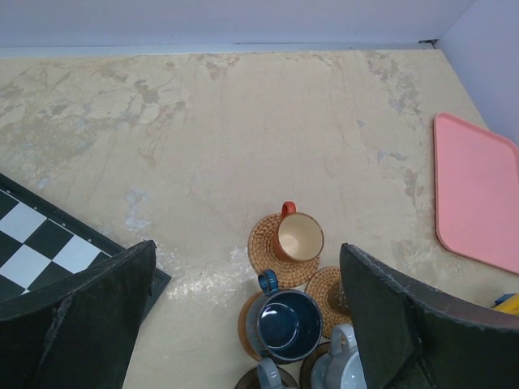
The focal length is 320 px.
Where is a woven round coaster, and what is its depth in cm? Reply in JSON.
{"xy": [293, 275], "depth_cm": 43.7}
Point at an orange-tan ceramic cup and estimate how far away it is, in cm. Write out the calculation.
Location: (298, 234)
Edges: (291, 262), (306, 214)
Size in pixels = sqrt((306 - 291)**2 + (262 - 214)**2) = 50 px
True size ~ 6.7 cm
Depth = focal length * true size / size in pixels = 320 * 6.7 / 50 = 42.9 cm
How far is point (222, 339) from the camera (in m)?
0.386
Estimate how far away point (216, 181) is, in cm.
46.4
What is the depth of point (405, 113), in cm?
63.8
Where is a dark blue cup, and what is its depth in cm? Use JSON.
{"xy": [284, 327], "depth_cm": 39.9}
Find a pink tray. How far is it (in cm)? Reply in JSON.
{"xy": [476, 160], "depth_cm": 64.2}
